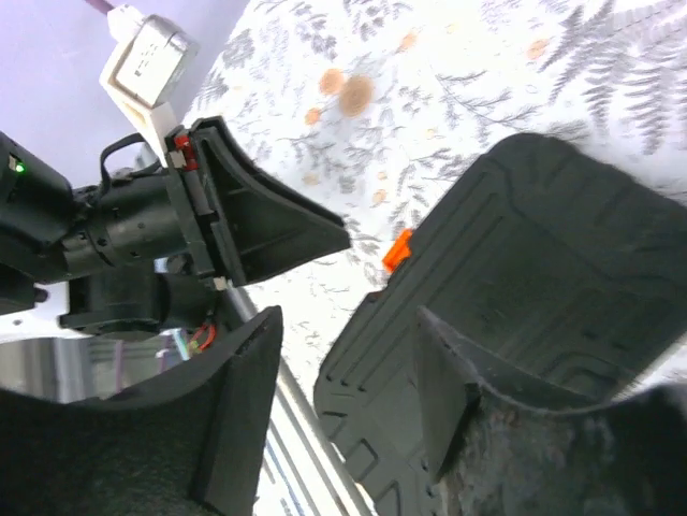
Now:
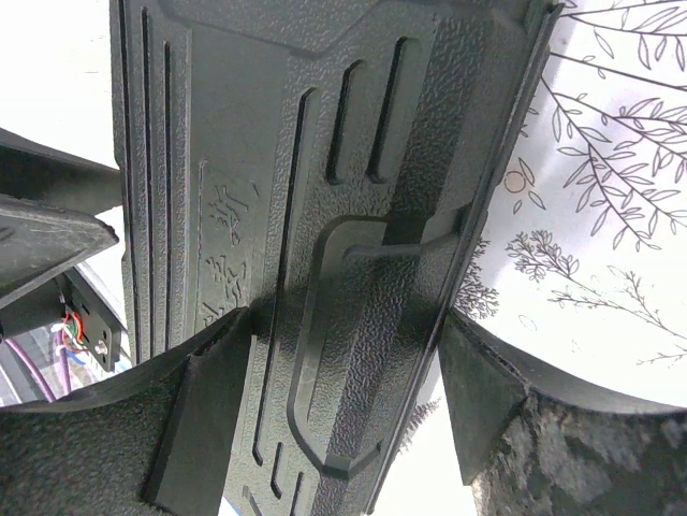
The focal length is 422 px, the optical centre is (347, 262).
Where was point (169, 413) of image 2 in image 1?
on the gripper
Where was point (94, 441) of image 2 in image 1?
on the gripper
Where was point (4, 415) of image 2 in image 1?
on the gripper
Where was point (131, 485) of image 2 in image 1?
on the gripper
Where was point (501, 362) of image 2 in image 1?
on the gripper
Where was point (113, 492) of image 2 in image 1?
on the gripper
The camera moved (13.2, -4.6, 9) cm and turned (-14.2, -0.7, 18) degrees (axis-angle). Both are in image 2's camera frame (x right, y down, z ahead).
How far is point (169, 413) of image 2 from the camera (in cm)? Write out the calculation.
In image 1: it moves with the camera, so can't triangulate
Depth by eye ≈ 7.7 cm
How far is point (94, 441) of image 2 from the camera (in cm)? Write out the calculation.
In image 1: it moves with the camera, so can't triangulate
Depth by eye ≈ 5.5 cm
